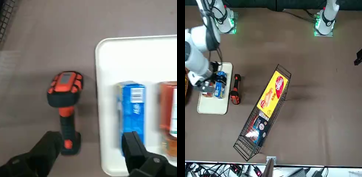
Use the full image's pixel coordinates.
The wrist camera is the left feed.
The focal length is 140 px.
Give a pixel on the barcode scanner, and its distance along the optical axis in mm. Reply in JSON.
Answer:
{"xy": [67, 110], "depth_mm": 316}

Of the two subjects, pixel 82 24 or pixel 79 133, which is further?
pixel 79 133

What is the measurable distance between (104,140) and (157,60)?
25.6 cm

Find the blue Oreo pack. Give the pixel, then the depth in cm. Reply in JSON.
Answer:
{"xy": [132, 108], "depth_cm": 31.3}

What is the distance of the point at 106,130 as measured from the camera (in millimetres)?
387

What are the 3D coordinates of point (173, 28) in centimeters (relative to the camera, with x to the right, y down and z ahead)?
(20.6, -14.5, 32.7)

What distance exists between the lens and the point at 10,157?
0.433 metres

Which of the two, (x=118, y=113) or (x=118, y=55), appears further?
(x=118, y=113)

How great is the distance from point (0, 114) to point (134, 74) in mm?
381

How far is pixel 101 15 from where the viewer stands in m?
0.340

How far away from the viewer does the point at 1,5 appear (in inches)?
13.50

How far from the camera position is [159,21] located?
328mm

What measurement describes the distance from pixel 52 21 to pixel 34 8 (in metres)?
0.052

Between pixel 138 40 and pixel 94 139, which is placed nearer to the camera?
pixel 138 40

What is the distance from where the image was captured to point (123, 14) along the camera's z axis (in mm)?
334

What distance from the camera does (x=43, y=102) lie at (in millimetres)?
394

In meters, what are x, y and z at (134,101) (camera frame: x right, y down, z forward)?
(0.103, 0.029, 0.310)

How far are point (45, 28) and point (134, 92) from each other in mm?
262

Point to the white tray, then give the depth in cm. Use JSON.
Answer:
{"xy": [150, 59], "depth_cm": 34.4}

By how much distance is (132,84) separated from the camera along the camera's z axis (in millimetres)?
311
